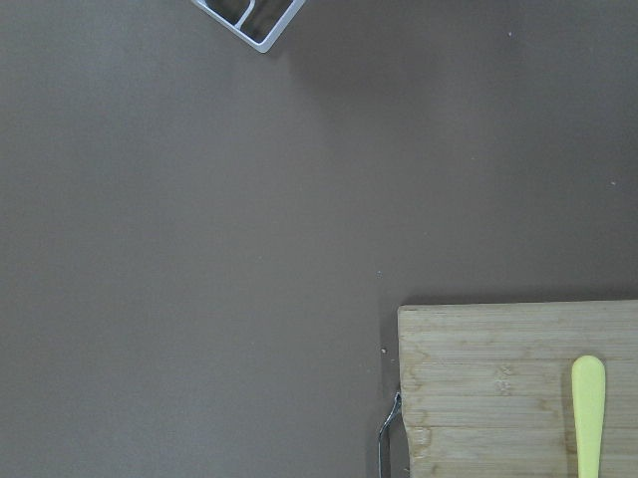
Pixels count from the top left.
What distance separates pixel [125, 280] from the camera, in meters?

0.370 meters

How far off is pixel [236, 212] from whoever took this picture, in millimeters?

361 millimeters

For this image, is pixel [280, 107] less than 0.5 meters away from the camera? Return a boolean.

True

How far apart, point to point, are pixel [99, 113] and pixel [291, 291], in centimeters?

21.3 centimeters

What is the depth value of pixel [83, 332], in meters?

0.373 meters

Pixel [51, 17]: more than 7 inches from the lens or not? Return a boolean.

True

